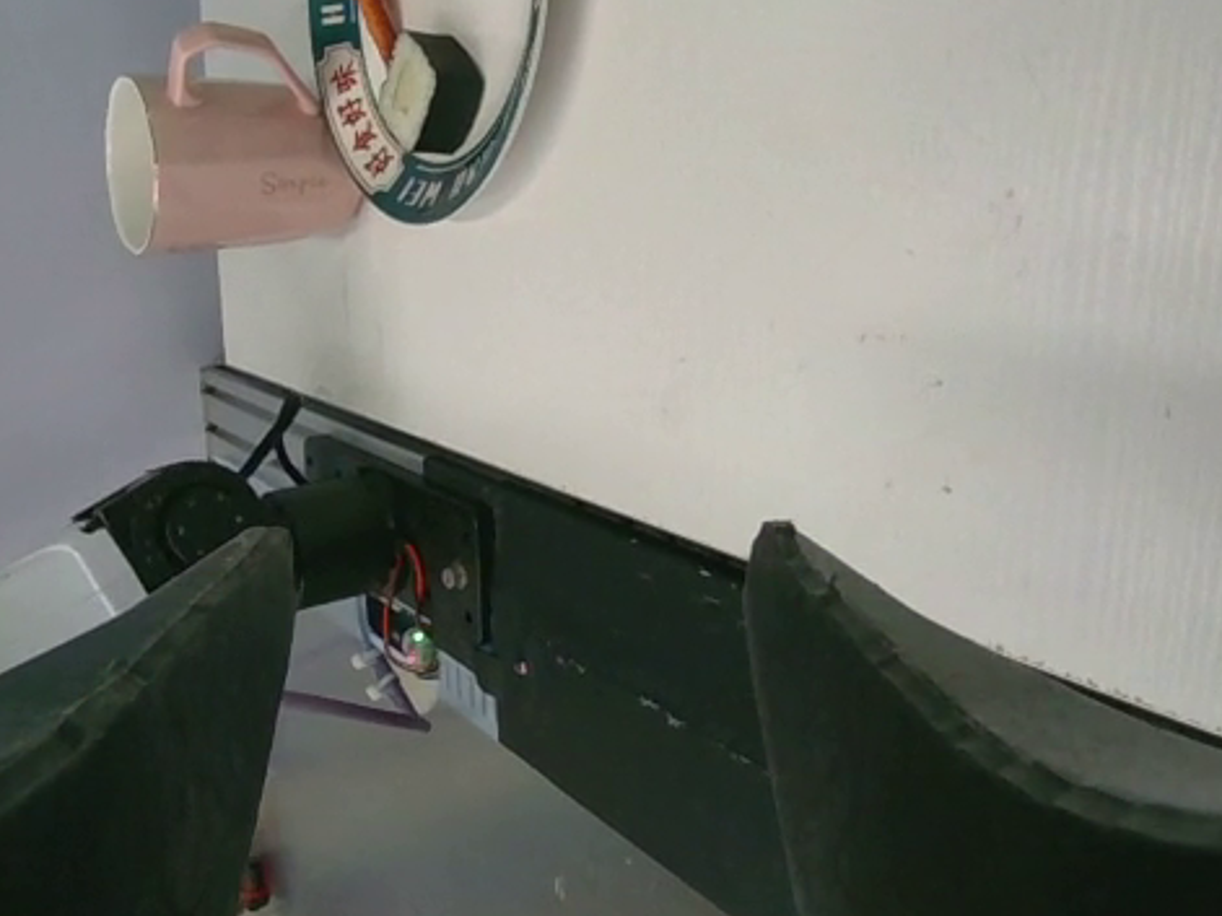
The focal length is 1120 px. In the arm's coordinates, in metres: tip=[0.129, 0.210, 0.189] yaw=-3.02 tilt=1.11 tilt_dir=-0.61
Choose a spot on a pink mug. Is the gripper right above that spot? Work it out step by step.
Pink mug: pixel (227, 172)
Going straight down, the gripper lands at: (1198, 381)
Offset right in the image ~ -0.391 m
Offset up in the image ~ 0.037 m
Image right, in the arm's axes = (cos(yaw), sin(yaw)) = (cos(-3.02), sin(-3.02)) = (-0.993, -0.121)
Image up, in the arm's axes = (-sin(yaw), cos(yaw)) = (0.121, -0.993)
Move = offset right * image right + offset up * image up = -0.391 * (-0.993, -0.121) + 0.037 * (0.121, -0.993) = (0.393, 0.011) m
Goal = tip + move = (0.129, 0.210) + (0.393, 0.011) = (0.522, 0.221) m
Distance to move = sqrt(0.393**2 + 0.011**2) = 0.393 m
Lined up (within 0.02 m)? 0.393 >= 0.02, so no
